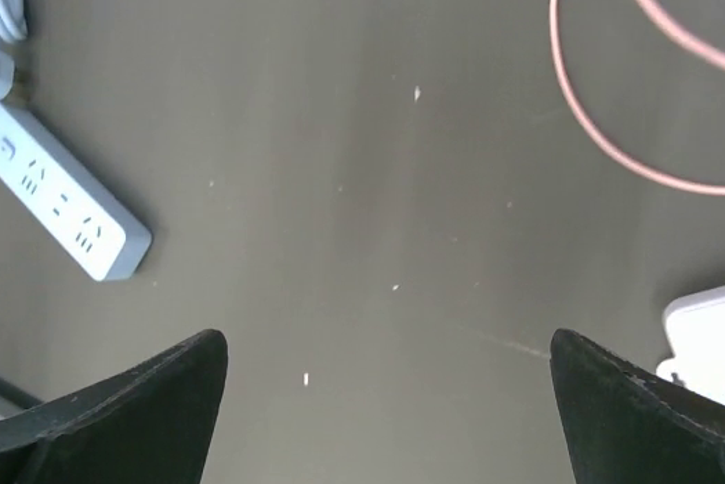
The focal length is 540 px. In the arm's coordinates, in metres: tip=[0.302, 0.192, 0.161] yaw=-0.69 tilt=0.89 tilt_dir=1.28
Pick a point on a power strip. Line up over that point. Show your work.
Power strip: pixel (68, 201)
Going straight down, the gripper lands at: (512, 289)
Error right in the picture: about -0.309 m
Error up in the picture: about 0.049 m
Picture right, in the arm's axes = (cos(yaw), sin(yaw)) = (cos(-0.69), sin(-0.69)) = (0.771, -0.637)
Picture up, in the arm's axes = (-sin(yaw), cos(yaw)) = (0.637, 0.771)
Move = error right * picture right + error up * picture up = -0.309 * (0.771, -0.637) + 0.049 * (0.637, 0.771) = (-0.207, 0.235) m
Goal = tip + move = (0.302, 0.192) + (-0.207, 0.235) = (0.095, 0.427) m
Length of the move = sqrt((-0.207)^2 + 0.235^2) = 0.313 m
Lined up before moving (within 0.02 m)? 0.313 >= 0.02, so no
